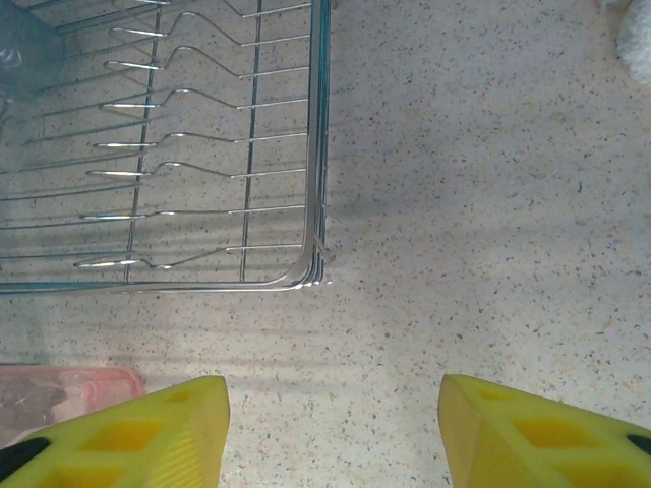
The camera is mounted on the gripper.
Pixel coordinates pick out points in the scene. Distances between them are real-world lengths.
- how far point (193, 353) from point (48, 262)
- 19.5 centimeters
- Distance to point (628, 49) exceeds distance to point (478, 427) by how much?
- 19.6 centimeters
- Which one's further back, point (286, 319) or point (513, 372)?
- point (286, 319)
